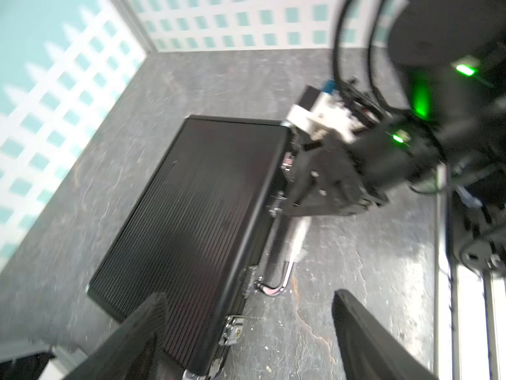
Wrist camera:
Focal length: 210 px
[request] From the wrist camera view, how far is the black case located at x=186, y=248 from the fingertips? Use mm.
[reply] The black case located at x=186, y=248 is located 188 millimetres from the end effector's fingertips.
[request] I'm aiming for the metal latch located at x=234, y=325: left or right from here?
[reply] The side of the gripper that the metal latch located at x=234, y=325 is on is the left.
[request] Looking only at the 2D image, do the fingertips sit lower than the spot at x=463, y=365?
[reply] No.
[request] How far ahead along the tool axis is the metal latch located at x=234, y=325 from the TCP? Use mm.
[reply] Only counting the approach direction, the metal latch located at x=234, y=325 is forward of the fingertip plane by 82 millimetres.
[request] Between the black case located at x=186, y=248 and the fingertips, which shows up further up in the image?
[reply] In the image, the black case located at x=186, y=248 appears further up.
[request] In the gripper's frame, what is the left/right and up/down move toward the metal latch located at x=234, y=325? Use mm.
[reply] The alignment correction needed for the metal latch located at x=234, y=325 in the end effector's frame is 16 millimetres left and 150 millimetres down.
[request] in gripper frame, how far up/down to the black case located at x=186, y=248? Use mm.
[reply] The up/down move of the end effector in its own frame that lines it up with the black case located at x=186, y=248 is 98 millimetres down.
